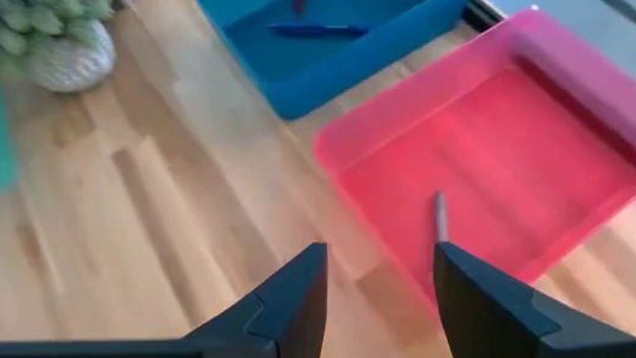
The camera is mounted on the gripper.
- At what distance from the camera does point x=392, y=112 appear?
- 35.3 centimetres
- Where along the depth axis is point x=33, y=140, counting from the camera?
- 43.9 centimetres
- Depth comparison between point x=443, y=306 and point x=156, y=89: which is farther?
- point x=156, y=89
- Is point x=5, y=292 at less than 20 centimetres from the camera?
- no
